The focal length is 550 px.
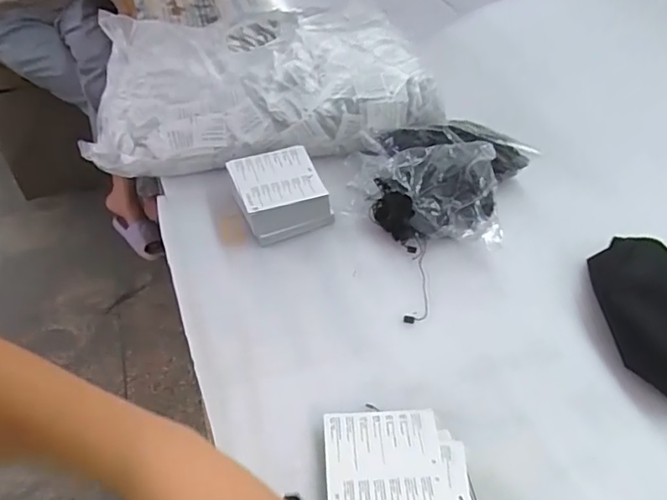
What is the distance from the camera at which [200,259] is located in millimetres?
599

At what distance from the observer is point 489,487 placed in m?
0.42

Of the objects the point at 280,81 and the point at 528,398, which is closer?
the point at 528,398

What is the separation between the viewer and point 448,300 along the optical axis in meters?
0.55

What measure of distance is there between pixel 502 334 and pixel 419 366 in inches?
3.59

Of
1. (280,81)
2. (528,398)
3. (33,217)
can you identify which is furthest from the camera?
(33,217)

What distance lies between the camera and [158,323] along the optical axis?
60.56 inches

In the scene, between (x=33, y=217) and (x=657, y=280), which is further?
(x=33, y=217)

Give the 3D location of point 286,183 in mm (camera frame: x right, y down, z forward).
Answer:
(-53, -75, 614)

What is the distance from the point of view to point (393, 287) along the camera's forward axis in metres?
0.56

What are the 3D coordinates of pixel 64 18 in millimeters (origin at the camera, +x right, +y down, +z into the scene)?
(-695, -598, 1407)

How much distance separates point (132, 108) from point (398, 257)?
391 mm

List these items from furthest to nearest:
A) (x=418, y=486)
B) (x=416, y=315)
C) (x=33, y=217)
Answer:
(x=33, y=217), (x=416, y=315), (x=418, y=486)

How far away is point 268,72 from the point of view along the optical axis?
68.9 centimetres

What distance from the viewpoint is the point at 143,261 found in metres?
1.55

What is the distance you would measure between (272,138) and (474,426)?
1.296 ft

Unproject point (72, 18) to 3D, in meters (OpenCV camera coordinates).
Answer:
(-0.674, -0.597, 1.408)

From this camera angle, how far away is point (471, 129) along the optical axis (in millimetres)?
657

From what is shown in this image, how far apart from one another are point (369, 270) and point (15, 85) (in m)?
1.43

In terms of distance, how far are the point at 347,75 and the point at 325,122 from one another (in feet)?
0.24

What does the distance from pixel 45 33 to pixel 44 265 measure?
2.406ft

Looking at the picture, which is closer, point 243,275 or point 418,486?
point 418,486

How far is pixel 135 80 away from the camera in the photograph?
72.3 cm
